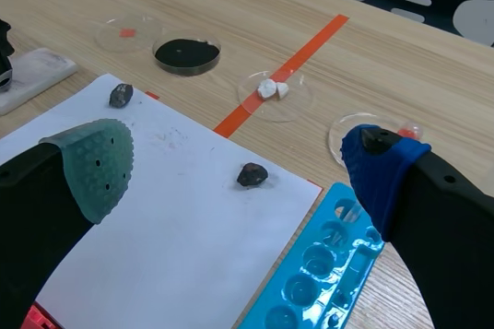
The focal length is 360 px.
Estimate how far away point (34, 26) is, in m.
0.493
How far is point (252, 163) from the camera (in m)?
0.339
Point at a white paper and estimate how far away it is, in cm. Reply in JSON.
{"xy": [162, 276], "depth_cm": 27.8}
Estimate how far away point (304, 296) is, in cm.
24.1
